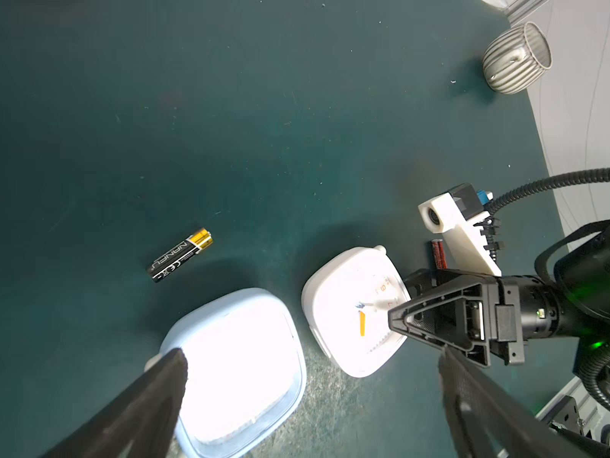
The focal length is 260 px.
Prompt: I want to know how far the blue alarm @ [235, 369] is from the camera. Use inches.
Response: 6.7 inches

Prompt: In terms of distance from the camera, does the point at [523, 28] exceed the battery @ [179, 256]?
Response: Yes

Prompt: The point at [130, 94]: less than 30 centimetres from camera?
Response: Yes

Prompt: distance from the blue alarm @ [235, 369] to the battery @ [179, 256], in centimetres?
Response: 8.6 centimetres

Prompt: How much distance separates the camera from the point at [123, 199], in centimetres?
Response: 18.8 centimetres

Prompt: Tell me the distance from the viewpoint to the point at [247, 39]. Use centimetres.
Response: 25.3 centimetres

